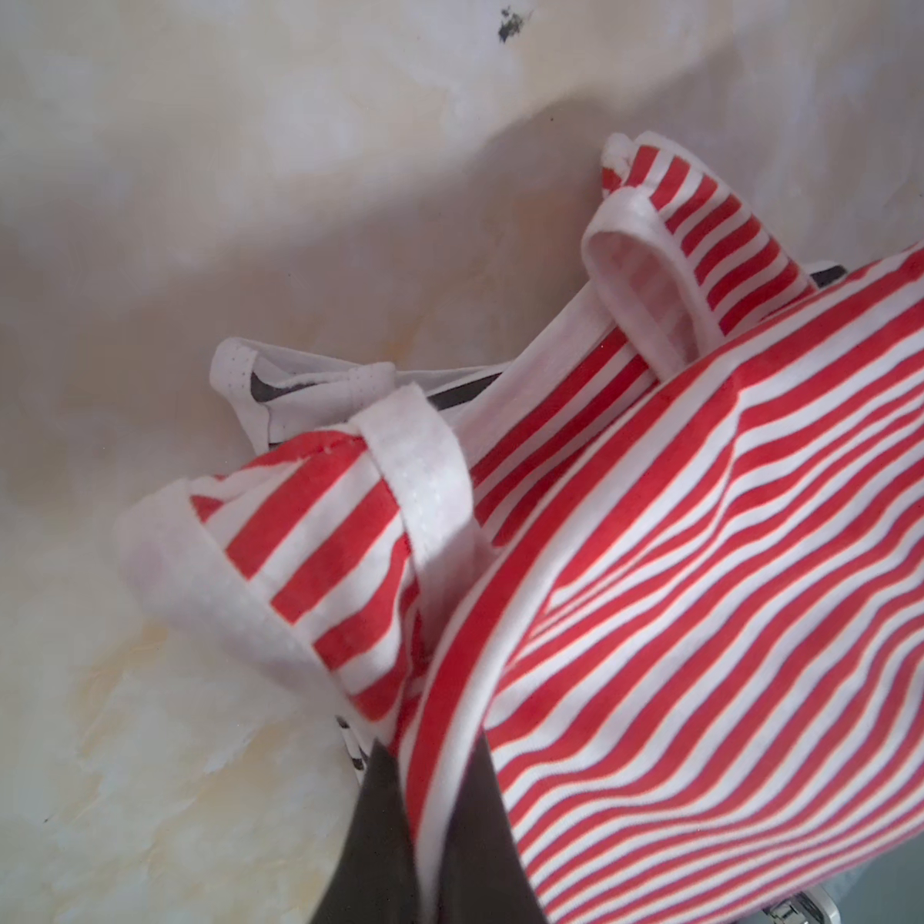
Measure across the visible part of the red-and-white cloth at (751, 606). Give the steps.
Actual size ~ 19.5 cm
Endpoints: (541, 334), (922, 828)
Apparent size = sqrt((922 - 541)**2 + (828 - 334)**2) = 624 px
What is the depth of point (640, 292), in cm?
15.4
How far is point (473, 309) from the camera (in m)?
0.155
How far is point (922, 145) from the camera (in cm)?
21.7
